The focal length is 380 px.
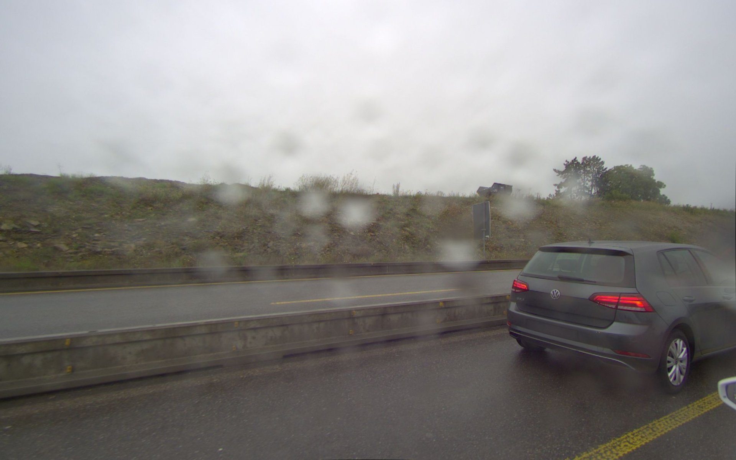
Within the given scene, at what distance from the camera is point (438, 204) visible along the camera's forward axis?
31511 millimetres

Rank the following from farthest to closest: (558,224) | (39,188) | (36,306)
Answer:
(558,224)
(39,188)
(36,306)

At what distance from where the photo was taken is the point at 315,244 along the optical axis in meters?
20.4

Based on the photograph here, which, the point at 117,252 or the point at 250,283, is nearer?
the point at 250,283

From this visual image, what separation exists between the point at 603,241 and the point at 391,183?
20174 mm

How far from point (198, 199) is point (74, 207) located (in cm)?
556

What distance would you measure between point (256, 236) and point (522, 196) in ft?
101

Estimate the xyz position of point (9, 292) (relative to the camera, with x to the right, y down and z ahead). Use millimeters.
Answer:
(-8298, 1314, 8652)

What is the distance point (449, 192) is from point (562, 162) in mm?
51355

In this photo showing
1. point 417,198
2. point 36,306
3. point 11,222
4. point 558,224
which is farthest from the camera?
point 558,224

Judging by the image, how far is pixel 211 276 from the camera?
36.4 feet

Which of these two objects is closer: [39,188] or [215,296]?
[215,296]

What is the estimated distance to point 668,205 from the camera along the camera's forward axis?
54.1m

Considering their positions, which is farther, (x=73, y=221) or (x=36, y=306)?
(x=73, y=221)

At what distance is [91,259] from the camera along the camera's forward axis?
13783 millimetres

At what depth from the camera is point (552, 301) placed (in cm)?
363

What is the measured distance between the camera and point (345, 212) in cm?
2465

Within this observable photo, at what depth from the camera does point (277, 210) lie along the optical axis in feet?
73.5

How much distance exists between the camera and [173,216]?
18833 mm

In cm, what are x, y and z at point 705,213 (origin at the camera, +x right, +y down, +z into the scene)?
(4928, -274, 5557)

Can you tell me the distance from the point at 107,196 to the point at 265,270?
12251 millimetres

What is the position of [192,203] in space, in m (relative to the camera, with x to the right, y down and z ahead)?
(-9.61, -1.53, 20.34)

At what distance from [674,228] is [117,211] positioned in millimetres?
54987
